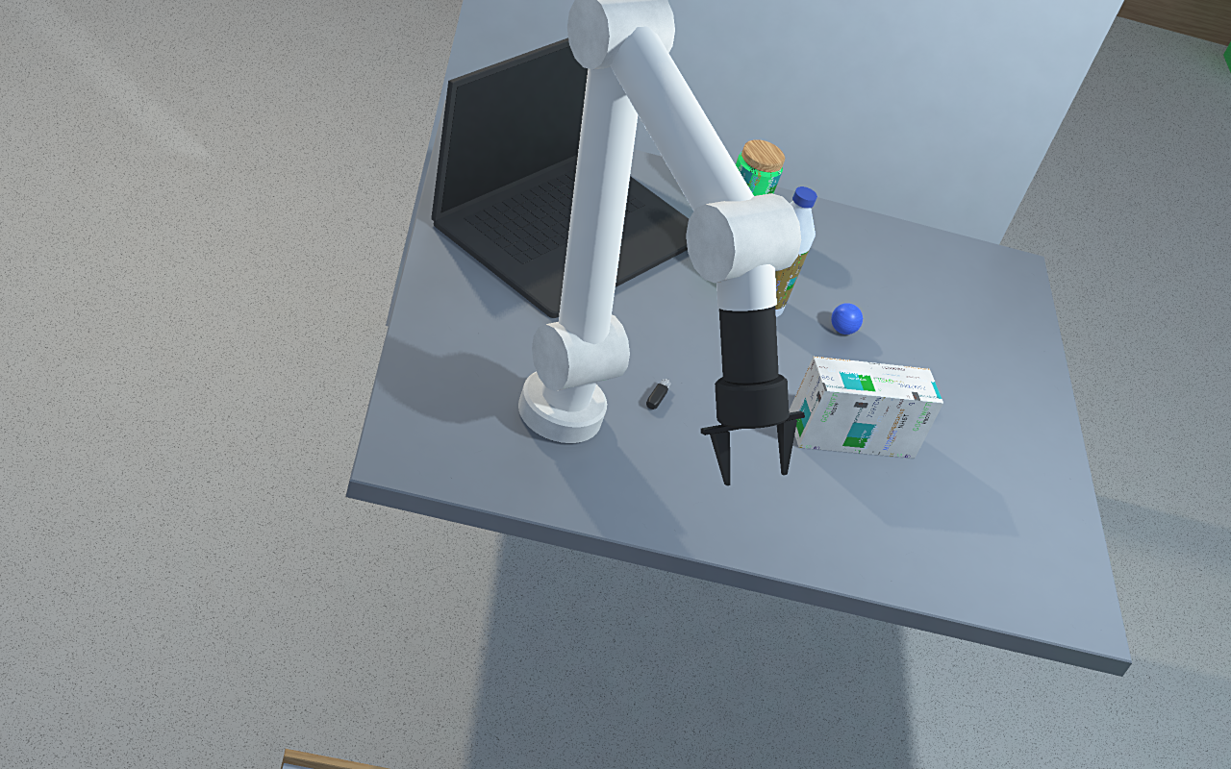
Question: So how far is the plug seen at x=658, y=394 from the laptop seen at x=532, y=177? I need it in metres.
Answer: ~0.45 metres

Question: Checking: how far is the point at x=545, y=327 from my camera right now? I need it in metres.
Answer: ~2.07 metres

Question: What is the depth value of the box seen at x=866, y=408? I need it in metres.
Answer: ~2.21 metres

Question: what is distance of the point at x=1122, y=439 to the camera
I need it in metres.
Answer: ~3.53 metres

Question: Camera-to-plug seen at x=658, y=394 range? I need it in metres.
Answer: ~2.23 metres

Question: Find the distance between the laptop seen at x=532, y=177 and the camera. I need it in metres.
Answer: ~2.51 metres

Question: distance from the point at x=462, y=233 to the ball seen at x=846, y=318? I need it in metres.
Answer: ~0.54 metres

Question: How much distance separates the camera from the ball seen at x=846, y=318? I need it in metres.
Answer: ~2.42 metres

